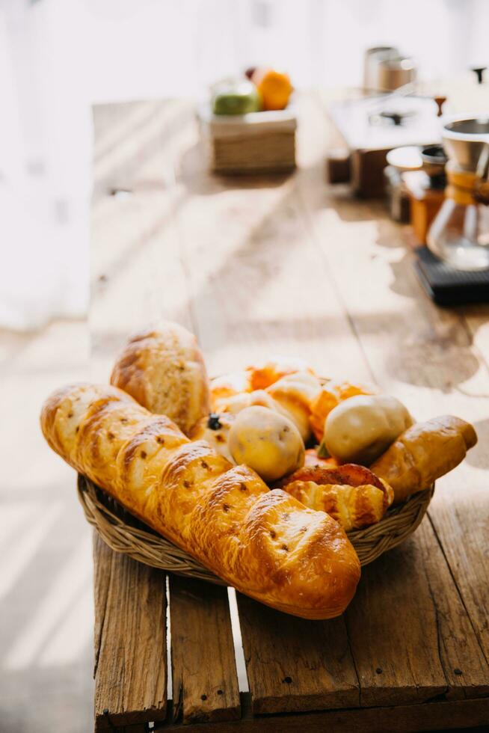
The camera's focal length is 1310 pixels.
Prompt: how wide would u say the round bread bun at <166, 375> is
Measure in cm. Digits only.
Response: 9.7

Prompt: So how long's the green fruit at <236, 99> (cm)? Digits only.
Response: 8.7

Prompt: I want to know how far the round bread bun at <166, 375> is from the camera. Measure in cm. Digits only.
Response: 155.2

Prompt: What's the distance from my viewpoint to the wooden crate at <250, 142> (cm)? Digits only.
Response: 248.3

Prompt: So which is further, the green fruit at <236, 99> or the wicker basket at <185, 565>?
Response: green fruit

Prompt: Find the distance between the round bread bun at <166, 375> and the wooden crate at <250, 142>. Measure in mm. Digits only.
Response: 1033

